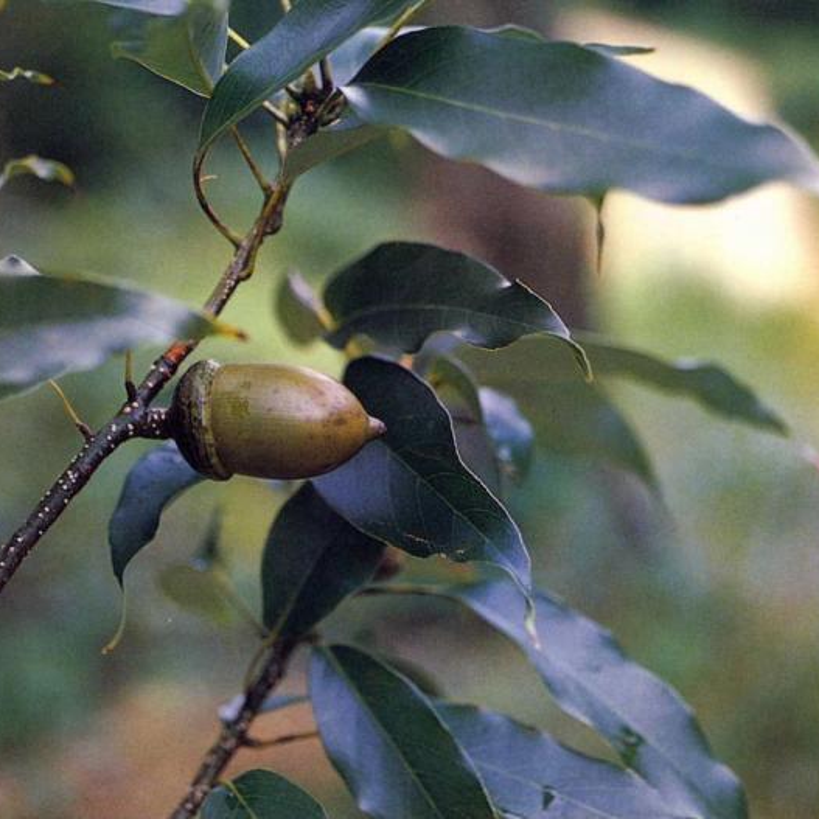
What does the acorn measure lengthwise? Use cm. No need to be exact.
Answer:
3
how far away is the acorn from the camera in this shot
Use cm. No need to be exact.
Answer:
27
